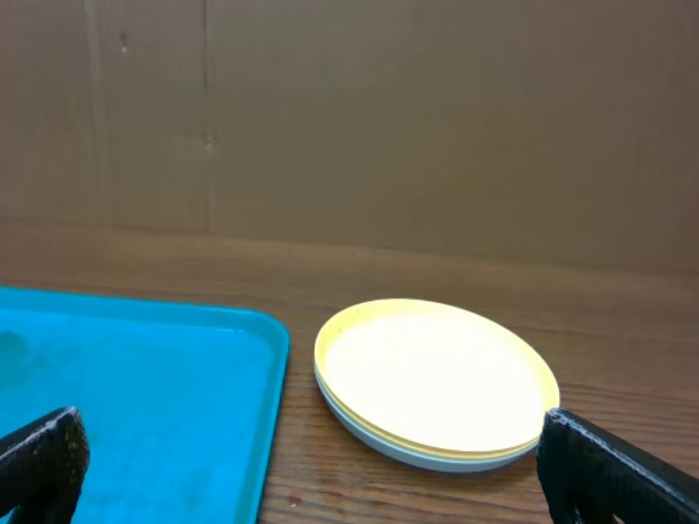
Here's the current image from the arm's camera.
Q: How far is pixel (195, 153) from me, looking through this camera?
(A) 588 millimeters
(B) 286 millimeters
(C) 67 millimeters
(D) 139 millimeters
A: (A)
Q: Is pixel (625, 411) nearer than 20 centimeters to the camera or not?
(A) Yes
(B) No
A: (B)
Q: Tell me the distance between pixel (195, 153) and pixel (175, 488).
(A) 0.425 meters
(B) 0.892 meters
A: (A)
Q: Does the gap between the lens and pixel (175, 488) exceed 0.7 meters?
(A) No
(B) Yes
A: (A)
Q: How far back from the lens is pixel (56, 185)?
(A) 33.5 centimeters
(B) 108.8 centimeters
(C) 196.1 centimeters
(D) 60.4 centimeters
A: (D)
